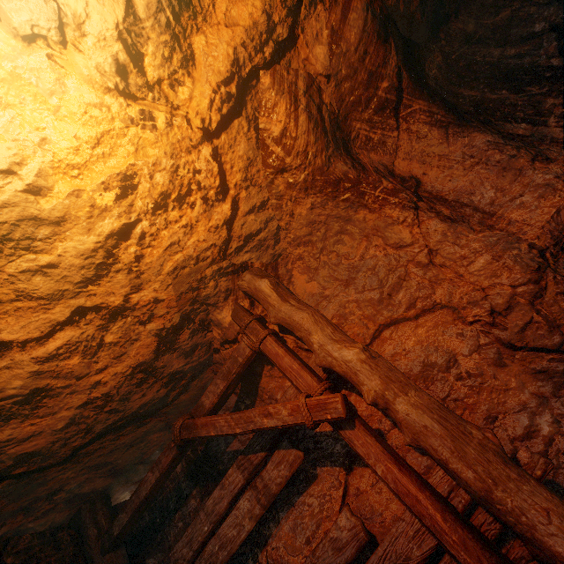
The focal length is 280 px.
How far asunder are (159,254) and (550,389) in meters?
3.49

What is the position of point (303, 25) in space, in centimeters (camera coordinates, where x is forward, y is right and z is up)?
(243, 19, 222)

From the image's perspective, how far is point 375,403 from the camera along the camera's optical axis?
208 centimetres

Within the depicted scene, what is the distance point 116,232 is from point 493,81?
4.42 m

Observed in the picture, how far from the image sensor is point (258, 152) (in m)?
2.79

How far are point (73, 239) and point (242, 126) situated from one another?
169 cm

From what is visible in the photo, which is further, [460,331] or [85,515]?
[85,515]

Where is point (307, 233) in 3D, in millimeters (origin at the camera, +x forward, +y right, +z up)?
(3439, 317, 597)

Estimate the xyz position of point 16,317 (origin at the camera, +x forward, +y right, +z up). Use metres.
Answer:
(2.09, -1.97, -0.26)

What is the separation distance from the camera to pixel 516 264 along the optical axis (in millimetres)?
2377

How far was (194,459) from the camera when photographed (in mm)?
3818

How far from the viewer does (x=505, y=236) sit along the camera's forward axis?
2557 millimetres

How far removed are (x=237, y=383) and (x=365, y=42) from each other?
366 cm

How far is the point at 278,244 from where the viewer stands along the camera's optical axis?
11.4 feet

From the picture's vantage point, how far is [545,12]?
3.17 metres

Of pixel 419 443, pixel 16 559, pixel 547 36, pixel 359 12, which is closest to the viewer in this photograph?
pixel 419 443

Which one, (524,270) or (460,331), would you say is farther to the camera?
(460,331)

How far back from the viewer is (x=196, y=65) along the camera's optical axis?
7.04 feet

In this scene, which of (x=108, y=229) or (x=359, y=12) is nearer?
(x=108, y=229)

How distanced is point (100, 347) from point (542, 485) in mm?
3377

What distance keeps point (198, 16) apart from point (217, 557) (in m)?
4.46

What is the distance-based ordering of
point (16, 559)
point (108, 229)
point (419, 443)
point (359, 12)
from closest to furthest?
point (419, 443)
point (108, 229)
point (359, 12)
point (16, 559)

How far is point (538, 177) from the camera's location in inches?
103
